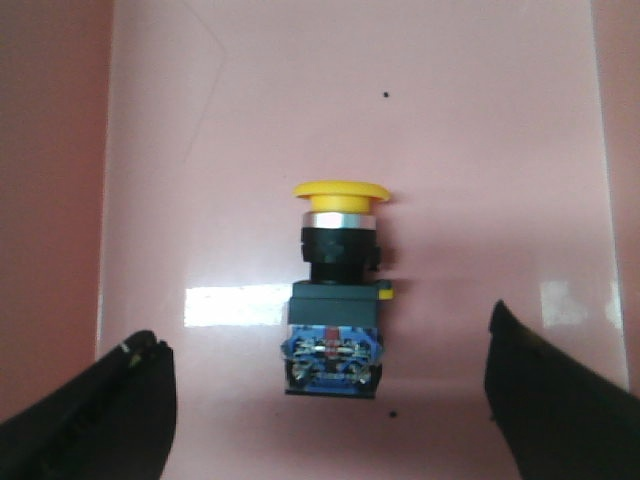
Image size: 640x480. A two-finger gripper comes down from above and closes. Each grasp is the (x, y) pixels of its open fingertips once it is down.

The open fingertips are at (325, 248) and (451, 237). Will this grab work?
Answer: No

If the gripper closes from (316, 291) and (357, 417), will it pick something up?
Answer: No

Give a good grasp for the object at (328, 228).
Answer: [[274, 283], [418, 293]]

